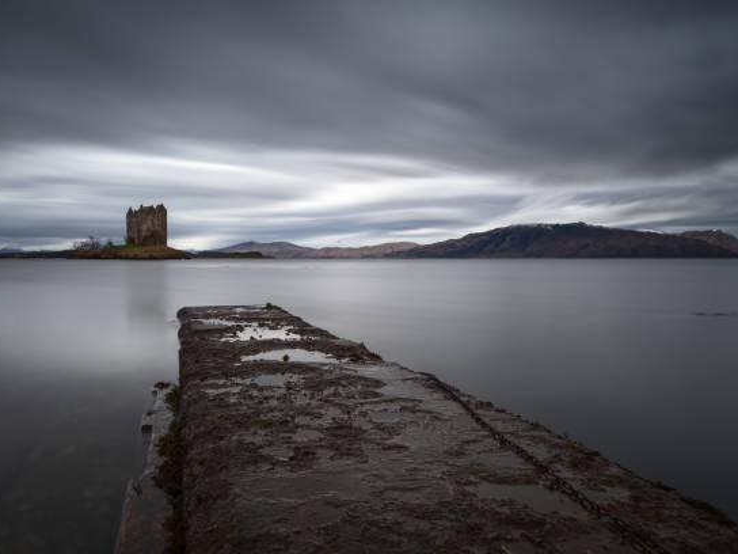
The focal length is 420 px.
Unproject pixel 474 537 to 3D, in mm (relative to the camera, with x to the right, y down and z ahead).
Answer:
(971, 2413, 3916)

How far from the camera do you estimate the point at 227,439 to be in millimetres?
6041

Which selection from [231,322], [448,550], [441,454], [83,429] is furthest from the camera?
[231,322]

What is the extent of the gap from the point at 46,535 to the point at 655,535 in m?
6.54

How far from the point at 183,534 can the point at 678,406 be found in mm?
10782

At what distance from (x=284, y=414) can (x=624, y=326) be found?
21.1 meters

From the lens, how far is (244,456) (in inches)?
215

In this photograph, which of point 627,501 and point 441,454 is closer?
point 627,501

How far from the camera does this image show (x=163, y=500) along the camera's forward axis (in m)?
5.30

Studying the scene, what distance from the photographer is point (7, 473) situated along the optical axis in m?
6.09

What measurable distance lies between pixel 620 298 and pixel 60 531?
42234 mm

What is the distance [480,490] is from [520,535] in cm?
77

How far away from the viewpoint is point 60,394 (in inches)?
378

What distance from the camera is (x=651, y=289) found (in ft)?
155

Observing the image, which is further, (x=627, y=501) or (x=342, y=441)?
(x=342, y=441)

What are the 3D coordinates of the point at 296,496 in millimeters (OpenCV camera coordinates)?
(-787, 2372, 4531)

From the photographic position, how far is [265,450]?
223 inches

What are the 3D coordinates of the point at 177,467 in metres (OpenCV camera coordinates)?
(-2.81, 2.79, 6.11)

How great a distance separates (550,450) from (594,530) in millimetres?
1906

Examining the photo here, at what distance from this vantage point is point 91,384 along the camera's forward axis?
10.4 meters

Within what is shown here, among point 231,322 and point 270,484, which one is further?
point 231,322

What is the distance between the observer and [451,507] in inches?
171

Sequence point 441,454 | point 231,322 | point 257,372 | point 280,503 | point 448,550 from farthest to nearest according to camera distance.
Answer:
point 231,322
point 257,372
point 441,454
point 280,503
point 448,550
